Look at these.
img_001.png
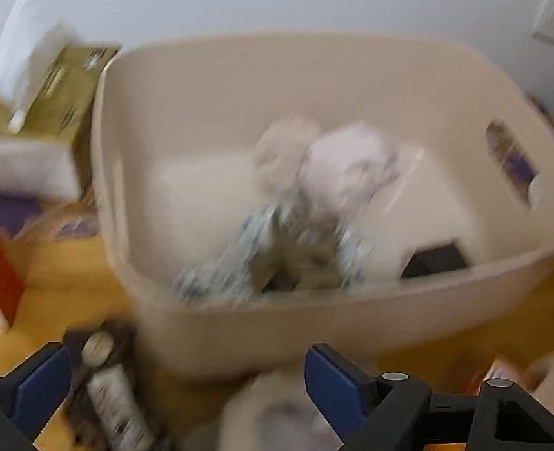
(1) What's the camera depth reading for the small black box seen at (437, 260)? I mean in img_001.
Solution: 33.3 centimetres, roughly.
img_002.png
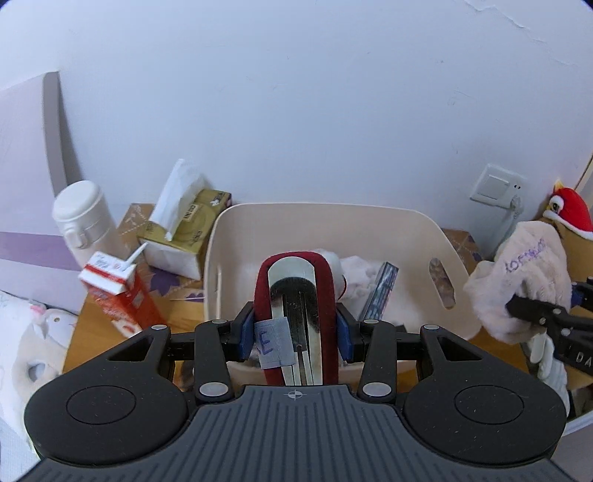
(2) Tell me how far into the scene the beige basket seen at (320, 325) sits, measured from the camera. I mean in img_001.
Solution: The camera is 22.6 centimetres from the beige basket seen at (320, 325).
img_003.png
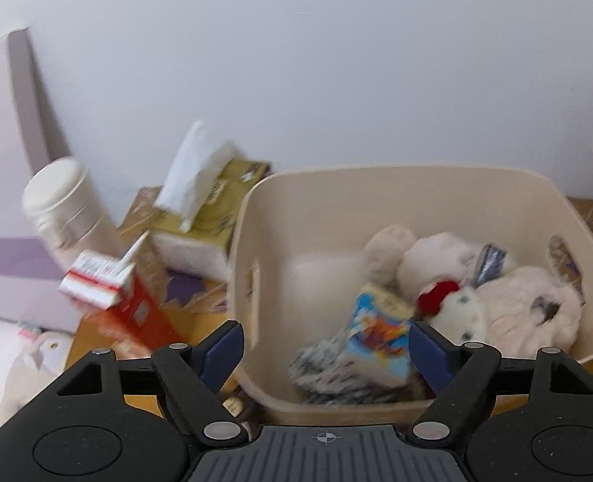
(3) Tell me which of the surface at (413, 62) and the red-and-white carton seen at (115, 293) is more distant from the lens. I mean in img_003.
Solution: The surface at (413, 62) sits farther back.
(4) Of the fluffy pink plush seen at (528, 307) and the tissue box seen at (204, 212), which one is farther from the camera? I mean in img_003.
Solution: The tissue box, I'd say.
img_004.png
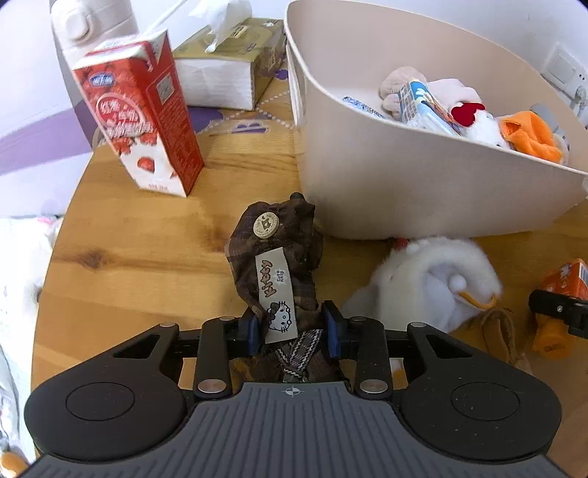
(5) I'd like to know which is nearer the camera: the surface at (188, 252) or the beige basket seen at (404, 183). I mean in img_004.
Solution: Pretty sure it's the beige basket seen at (404, 183).
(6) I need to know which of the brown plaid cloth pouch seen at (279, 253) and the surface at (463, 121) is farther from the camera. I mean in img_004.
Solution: It's the surface at (463, 121).
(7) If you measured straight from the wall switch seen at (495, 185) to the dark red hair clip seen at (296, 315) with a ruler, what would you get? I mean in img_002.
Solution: About 57.2 centimetres apart.
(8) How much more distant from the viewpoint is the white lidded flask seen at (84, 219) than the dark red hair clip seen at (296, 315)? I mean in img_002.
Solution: The white lidded flask seen at (84, 219) sits 9.1 centimetres further back.
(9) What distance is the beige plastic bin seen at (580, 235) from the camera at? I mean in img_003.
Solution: 24.9 centimetres from the camera.
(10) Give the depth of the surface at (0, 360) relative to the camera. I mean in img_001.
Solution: Around 27.5 centimetres.
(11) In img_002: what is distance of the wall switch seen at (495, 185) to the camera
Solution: Close to 47.0 centimetres.
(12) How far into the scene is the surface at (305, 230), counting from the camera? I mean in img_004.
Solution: About 13.8 centimetres.
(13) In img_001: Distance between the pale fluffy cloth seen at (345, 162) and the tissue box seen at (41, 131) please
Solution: About 21.9 centimetres.
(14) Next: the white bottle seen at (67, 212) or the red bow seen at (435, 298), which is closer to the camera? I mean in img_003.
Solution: The white bottle is closest.
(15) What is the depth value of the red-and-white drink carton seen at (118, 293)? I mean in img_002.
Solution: The red-and-white drink carton seen at (118, 293) sits about 21.7 centimetres away.
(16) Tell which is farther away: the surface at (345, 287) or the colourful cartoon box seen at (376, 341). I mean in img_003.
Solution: Looks like the surface at (345, 287).
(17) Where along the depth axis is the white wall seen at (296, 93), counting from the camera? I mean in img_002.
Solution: It's roughly 36.0 centimetres from the lens.
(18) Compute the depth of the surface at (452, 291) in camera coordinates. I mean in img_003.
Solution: Close to 26.7 centimetres.
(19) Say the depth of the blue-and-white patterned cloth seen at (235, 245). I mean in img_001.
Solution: 34.0 centimetres.
